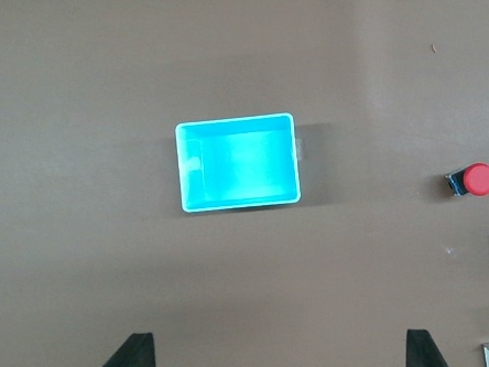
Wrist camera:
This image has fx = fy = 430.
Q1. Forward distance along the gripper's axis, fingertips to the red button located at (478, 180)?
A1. 13.4 inches

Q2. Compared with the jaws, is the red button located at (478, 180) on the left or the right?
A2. Right

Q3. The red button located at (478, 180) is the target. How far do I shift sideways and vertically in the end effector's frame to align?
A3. 8.2 inches to the right / 1.3 inches up

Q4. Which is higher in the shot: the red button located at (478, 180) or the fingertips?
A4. The red button located at (478, 180)

